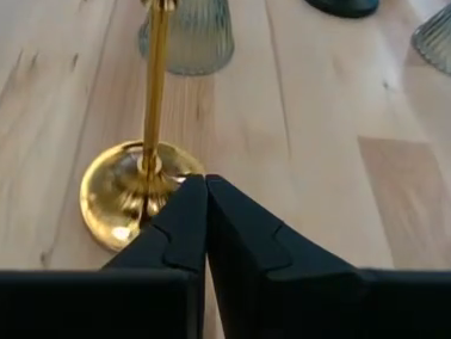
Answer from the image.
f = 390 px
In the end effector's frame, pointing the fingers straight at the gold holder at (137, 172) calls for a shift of 2.6cm to the left and 2.9cm down.
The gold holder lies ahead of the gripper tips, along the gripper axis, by 7.2cm.
